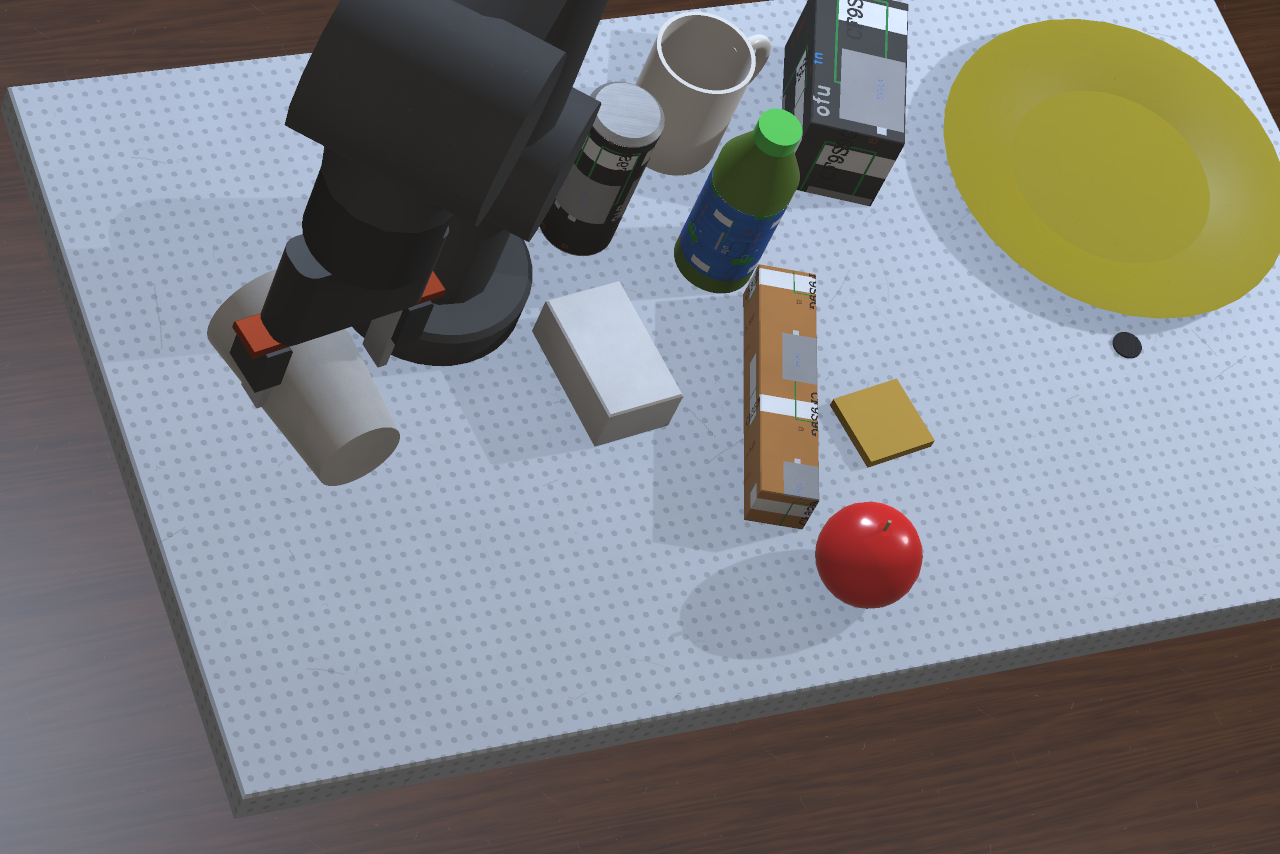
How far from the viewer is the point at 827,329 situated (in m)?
2.830

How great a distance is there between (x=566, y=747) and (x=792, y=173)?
41.8 centimetres

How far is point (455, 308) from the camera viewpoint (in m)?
2.708

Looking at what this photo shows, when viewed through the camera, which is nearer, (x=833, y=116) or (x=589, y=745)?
(x=589, y=745)

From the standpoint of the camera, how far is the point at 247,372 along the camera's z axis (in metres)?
2.254

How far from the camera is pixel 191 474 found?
262.4cm

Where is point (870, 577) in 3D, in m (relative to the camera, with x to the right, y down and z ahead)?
(0.149, 0.097, 2.664)

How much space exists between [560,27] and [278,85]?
1.381ft

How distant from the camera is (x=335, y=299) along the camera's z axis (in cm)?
221.5

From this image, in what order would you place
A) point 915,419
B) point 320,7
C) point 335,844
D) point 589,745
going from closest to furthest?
point 589,745 < point 915,419 < point 335,844 < point 320,7

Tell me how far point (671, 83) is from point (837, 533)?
0.342 metres

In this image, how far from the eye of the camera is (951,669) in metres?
2.718

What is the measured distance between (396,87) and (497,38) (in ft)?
0.192

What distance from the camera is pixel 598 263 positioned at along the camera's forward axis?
2.806m

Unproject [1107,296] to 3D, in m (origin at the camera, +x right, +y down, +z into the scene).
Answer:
(0.328, -0.091, 2.897)

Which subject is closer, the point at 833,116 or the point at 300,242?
the point at 300,242

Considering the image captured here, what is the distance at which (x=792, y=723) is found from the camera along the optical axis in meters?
3.739
